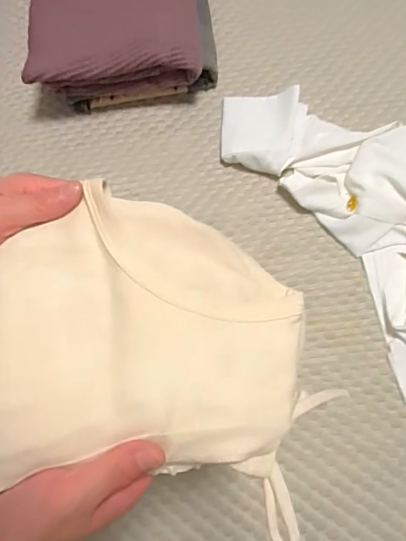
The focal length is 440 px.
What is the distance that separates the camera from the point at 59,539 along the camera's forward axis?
25.5cm

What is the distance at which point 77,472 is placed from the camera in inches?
10.10

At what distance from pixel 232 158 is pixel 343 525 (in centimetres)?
48.7

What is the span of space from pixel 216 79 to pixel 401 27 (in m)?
0.318

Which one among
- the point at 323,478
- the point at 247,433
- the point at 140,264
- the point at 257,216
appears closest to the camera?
the point at 247,433

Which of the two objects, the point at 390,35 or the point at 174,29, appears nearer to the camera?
the point at 174,29

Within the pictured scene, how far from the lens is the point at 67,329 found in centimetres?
27.0

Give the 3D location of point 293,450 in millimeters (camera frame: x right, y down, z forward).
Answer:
(114, 220, 560)

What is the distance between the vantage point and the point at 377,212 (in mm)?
583

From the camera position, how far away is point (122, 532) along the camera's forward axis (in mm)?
550

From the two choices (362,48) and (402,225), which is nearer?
(402,225)

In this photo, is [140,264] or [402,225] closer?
[140,264]

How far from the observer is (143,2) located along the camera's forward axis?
2.000ft

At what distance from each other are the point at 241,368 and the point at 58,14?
0.581m

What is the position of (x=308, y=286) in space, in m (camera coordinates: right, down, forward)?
(0.148, 0.019, 0.605)

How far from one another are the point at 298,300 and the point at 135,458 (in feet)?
0.443

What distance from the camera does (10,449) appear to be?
255 mm

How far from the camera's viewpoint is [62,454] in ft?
0.847

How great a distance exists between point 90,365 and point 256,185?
44.4cm

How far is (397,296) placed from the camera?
0.582 metres

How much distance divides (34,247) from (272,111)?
1.558 feet

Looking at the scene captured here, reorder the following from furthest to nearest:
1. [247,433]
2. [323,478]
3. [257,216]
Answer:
1. [257,216]
2. [323,478]
3. [247,433]

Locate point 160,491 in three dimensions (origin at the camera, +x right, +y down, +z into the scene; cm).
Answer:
(-4.9, 26.6, 56.4)
